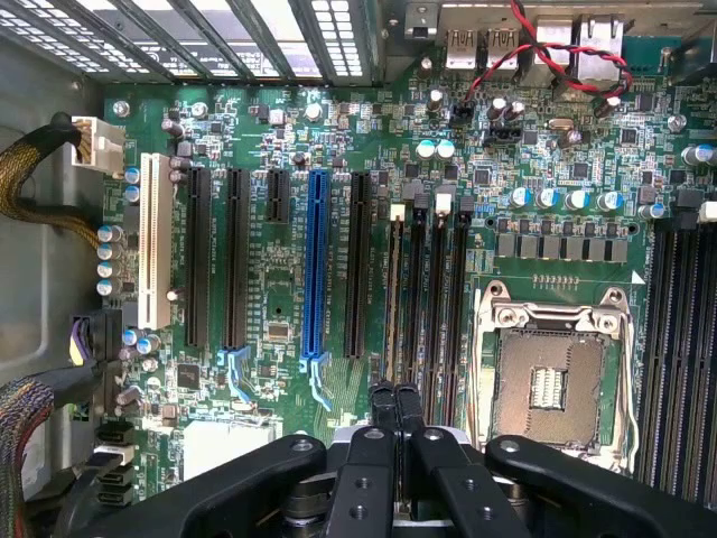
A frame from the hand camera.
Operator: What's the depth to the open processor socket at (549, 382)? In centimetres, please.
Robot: 21.4cm
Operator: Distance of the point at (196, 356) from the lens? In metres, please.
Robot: 0.231m
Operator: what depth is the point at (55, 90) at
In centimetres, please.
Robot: 20.4cm
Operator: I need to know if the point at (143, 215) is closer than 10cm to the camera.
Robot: no
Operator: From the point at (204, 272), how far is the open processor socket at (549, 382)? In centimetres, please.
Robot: 18.0cm
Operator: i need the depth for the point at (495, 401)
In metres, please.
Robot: 0.216m
